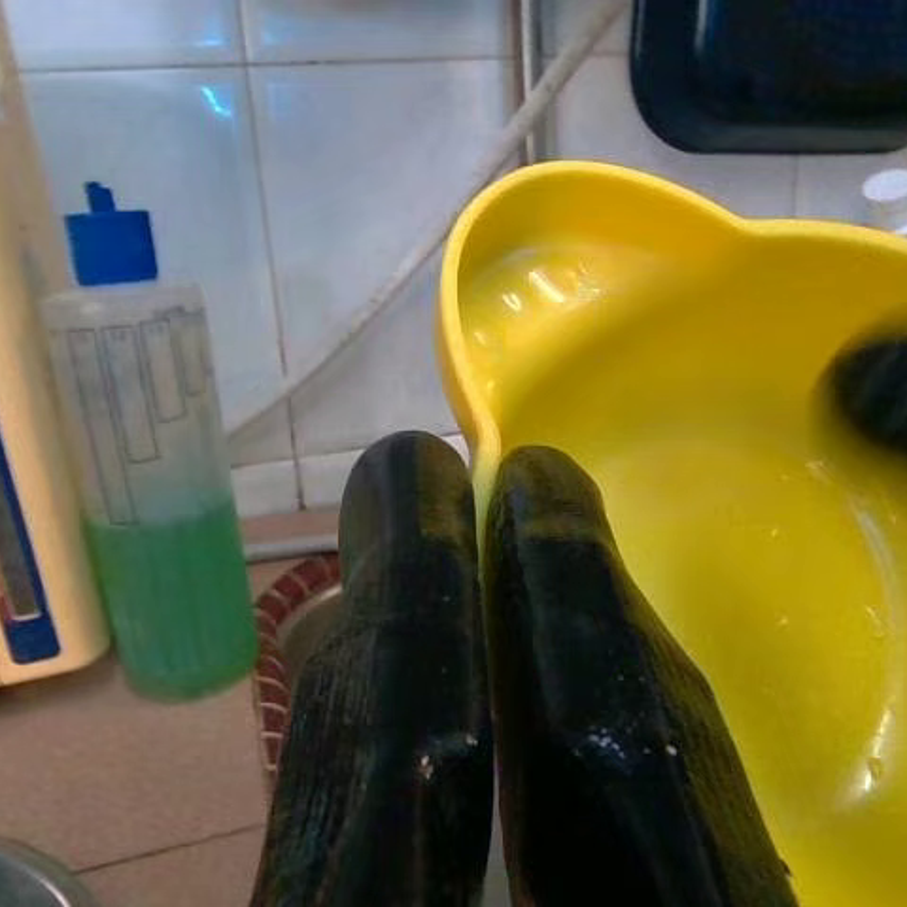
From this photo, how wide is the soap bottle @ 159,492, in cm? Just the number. 5.6
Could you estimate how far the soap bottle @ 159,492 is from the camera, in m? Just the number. 0.286
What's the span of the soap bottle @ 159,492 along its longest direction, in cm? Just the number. 20.6
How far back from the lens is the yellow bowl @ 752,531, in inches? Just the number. 6.1
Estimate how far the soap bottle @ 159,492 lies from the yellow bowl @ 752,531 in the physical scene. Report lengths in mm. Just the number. 212
